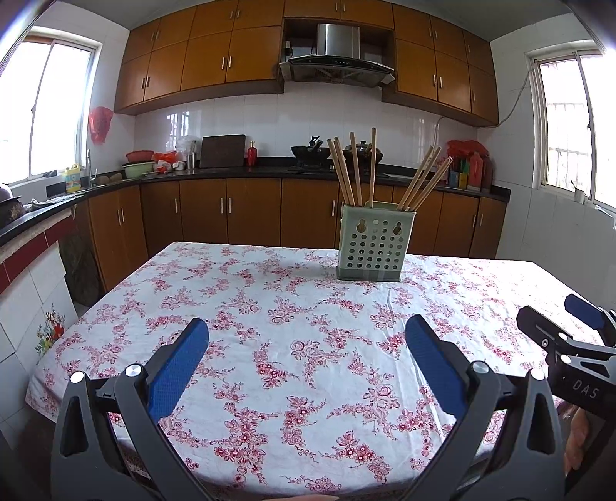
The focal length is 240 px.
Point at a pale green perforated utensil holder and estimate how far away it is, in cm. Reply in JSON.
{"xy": [375, 237], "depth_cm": 41.1}
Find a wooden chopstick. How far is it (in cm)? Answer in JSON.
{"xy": [358, 190], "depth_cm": 37.1}
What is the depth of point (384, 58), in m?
1.518
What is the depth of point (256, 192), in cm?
151.0
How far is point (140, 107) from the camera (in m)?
1.519
